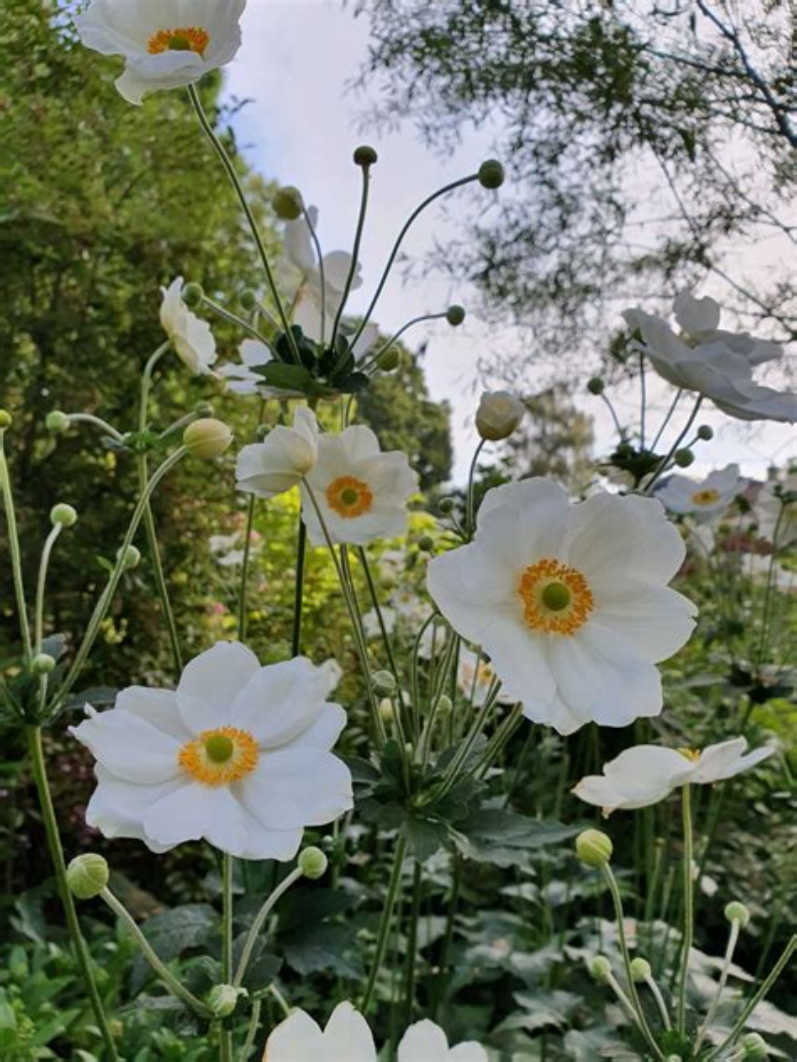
(1) How broad is the white anemone flower at x=219, y=757 in cm? Use a full sentence.
Solution: The real width of the white anemone flower at x=219, y=757 is roughly 5.8 centimeters.
(2) From this photo, how wide is the green flower stem at x=64, y=888 in cm? Use a full sentence.
Solution: The width across the green flower stem at x=64, y=888 works out to 0.3 centimeters.
(3) How long is the yellow stamen ring at x=221, y=757 in cm? Use a full sentence.
Solution: A ruler laid along the yellow stamen ring at x=221, y=757 would read about 2.0 centimeters.
